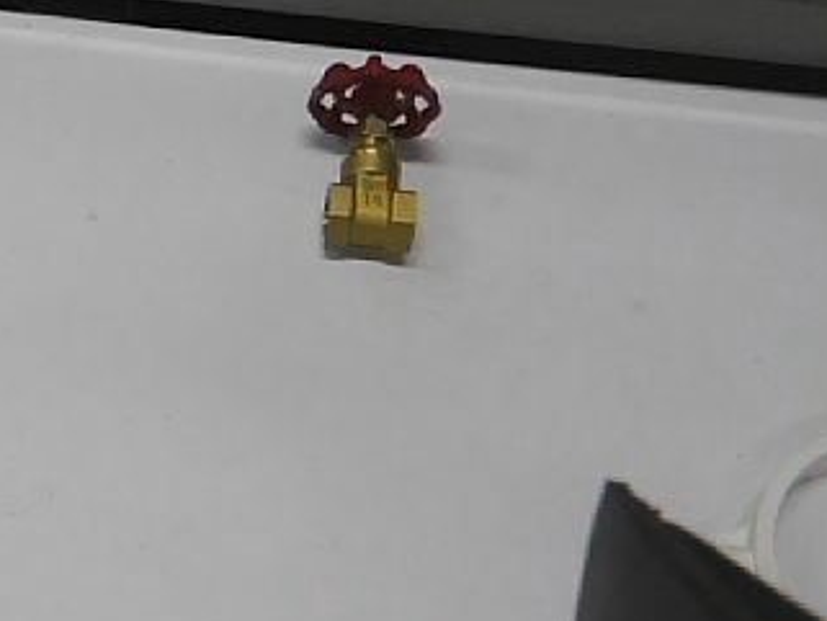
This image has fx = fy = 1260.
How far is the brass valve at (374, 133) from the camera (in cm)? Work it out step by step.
Actual size: about 7.4 cm
Endpoints: (374, 57), (374, 253)
Size in the image = 253 - 57 = 196 px
Depth = focal length * actual size / size in the image = 1260 * 7.4 / 196 = 47.6 cm
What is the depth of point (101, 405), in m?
0.43
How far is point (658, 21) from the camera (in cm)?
54.4
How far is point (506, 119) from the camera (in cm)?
53.9
